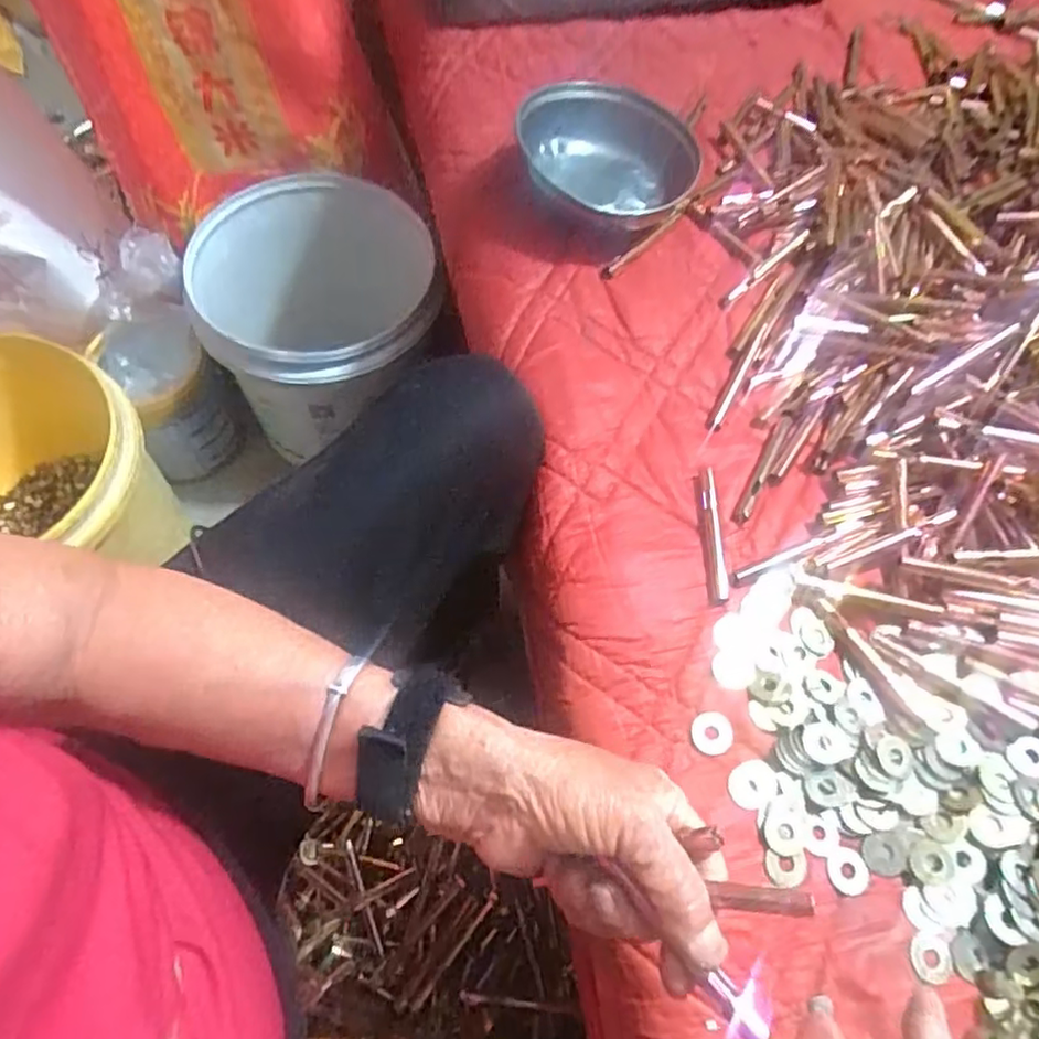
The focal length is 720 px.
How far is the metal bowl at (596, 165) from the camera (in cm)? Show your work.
Opposite edges: (518, 149), (699, 149)
Real size ≈ 14.2 cm
Apparent size = 699 - 518 = 181 px
Depth = focal length · real size / apparent size = 720 · 14.2 / 181 = 56.5 cm
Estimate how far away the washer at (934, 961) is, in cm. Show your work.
Opposite edges: (932, 932), (932, 985)
Real size ≈ 2.6 cm
Apparent size = 985 - 932 = 53 px
Depth = focal length · real size / apparent size = 720 · 2.6 / 53 = 35.3 cm
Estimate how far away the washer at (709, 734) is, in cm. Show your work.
Opposite edges: (711, 711), (712, 757)
Real size ≈ 2.5 cm
Apparent size = √((712 - 711)² + (757 - 711)²) = 46 px
Depth = focal length · real size / apparent size = 720 · 2.5 / 46 = 39.1 cm
